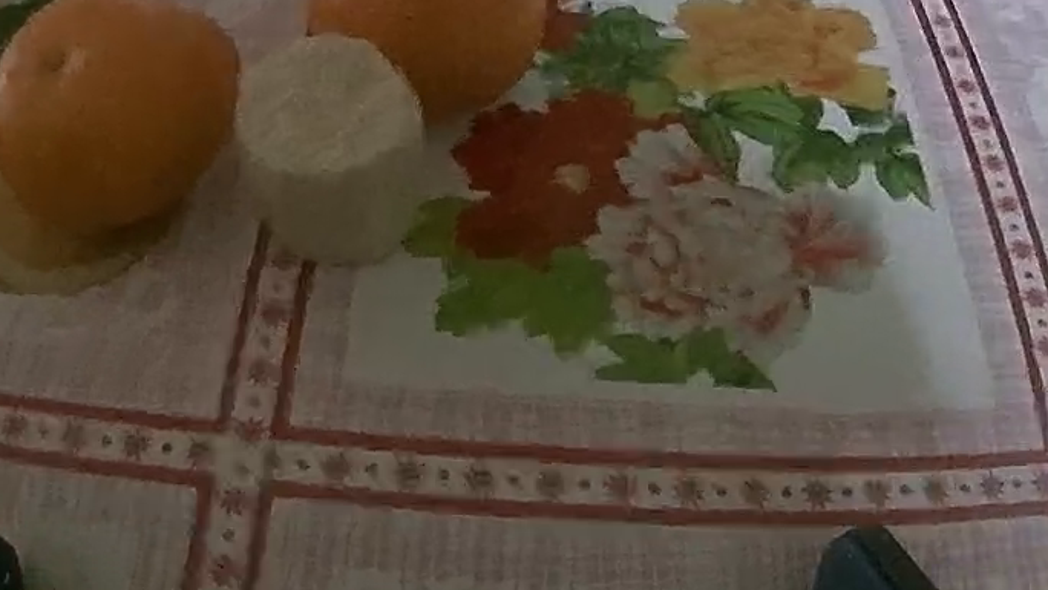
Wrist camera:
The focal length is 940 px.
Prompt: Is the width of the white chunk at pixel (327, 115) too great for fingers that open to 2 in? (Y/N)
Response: N

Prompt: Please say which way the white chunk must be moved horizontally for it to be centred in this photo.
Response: right

